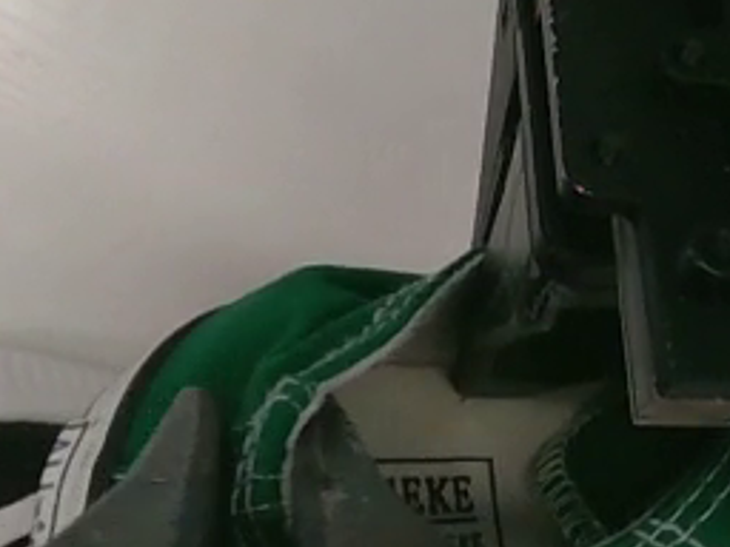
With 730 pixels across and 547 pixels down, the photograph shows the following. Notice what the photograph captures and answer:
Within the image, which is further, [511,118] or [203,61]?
[203,61]

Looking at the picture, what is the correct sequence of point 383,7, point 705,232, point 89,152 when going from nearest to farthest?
point 705,232
point 89,152
point 383,7

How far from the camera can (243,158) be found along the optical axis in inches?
11.52

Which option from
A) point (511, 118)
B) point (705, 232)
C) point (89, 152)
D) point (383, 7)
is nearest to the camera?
point (705, 232)

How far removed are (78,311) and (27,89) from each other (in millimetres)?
58

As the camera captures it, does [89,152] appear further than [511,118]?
Yes

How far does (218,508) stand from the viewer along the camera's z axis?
0.388 feet

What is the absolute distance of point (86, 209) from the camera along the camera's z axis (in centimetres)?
28.0

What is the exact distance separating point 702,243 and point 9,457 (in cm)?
17.1

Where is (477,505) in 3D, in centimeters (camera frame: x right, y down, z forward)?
(1.5, 3.0, 14.9)

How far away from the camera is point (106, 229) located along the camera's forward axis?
282 millimetres

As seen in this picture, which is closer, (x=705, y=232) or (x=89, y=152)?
(x=705, y=232)

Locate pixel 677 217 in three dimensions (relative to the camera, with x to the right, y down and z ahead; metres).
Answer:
(0.028, -0.005, 0.103)

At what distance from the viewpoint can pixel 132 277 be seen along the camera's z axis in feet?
0.942

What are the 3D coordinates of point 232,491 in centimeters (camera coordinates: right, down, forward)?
(-1.5, 2.5, 12.5)

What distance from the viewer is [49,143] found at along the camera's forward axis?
10.76 inches

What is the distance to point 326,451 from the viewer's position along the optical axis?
0.116 m

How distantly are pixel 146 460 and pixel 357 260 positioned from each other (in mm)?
200

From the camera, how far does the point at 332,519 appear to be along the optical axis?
9.7 cm

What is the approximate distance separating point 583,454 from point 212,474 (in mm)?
59

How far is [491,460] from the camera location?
15.1 centimetres

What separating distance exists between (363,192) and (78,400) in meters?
0.098

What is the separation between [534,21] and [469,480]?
60mm
